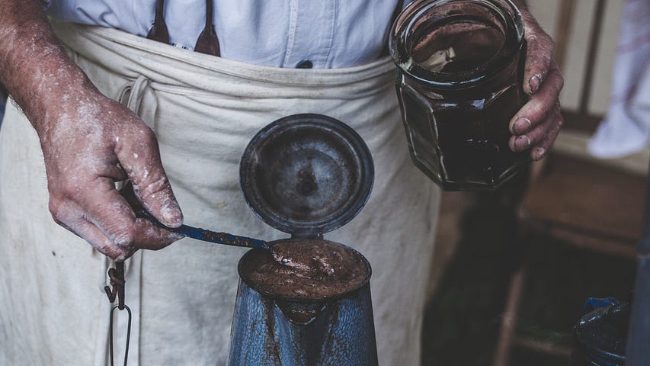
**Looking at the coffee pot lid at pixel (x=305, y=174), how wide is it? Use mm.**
98 mm

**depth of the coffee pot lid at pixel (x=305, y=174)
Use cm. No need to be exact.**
92 cm

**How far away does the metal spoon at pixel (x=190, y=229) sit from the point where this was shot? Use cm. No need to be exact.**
78 cm

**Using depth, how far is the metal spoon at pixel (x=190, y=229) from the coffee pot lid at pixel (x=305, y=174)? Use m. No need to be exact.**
0.16 m

